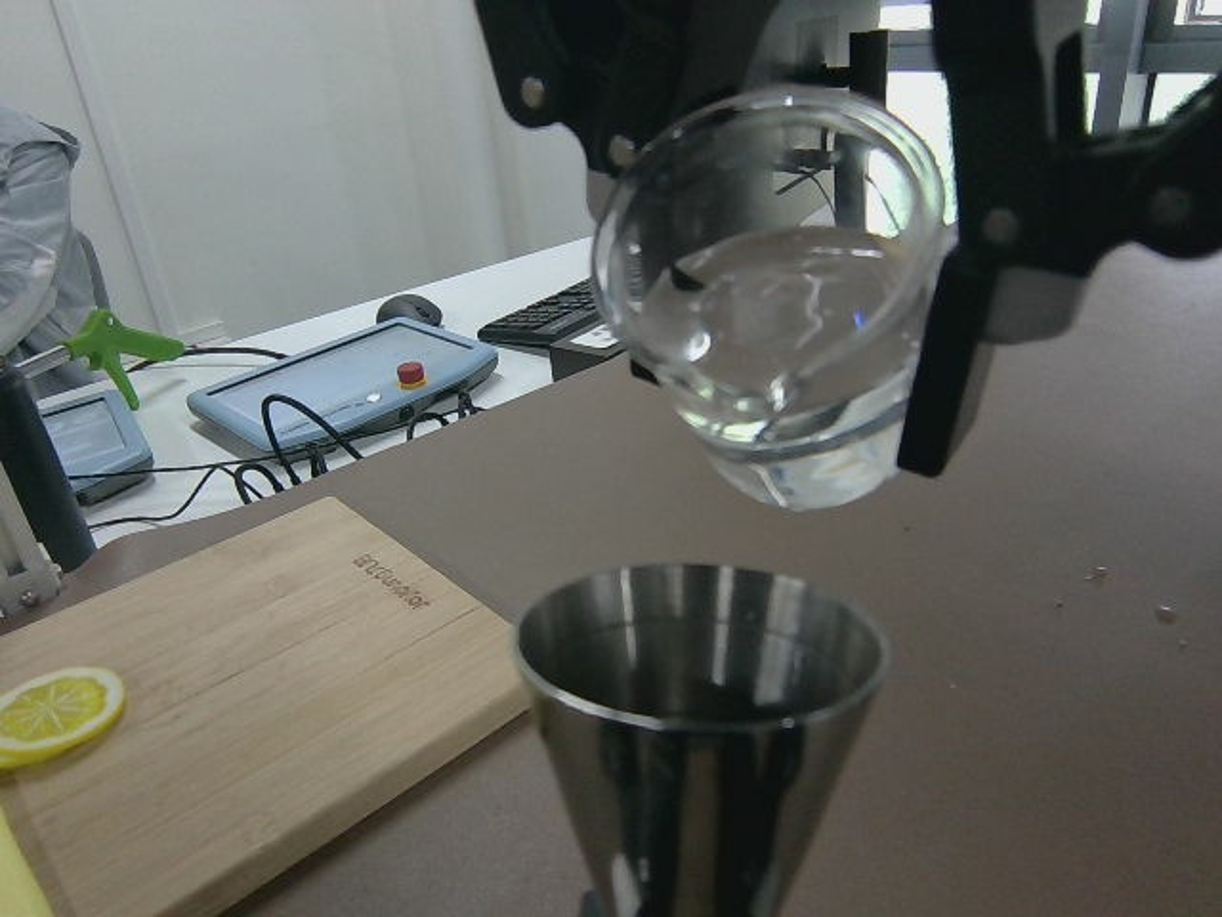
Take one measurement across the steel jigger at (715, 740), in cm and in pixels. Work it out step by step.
Real size ~ 3.6 cm
Edges: (543, 740), (854, 740)
Apparent size = 854 - 543 = 311 px
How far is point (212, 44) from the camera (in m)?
2.227
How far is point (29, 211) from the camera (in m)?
1.113
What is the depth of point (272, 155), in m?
2.406
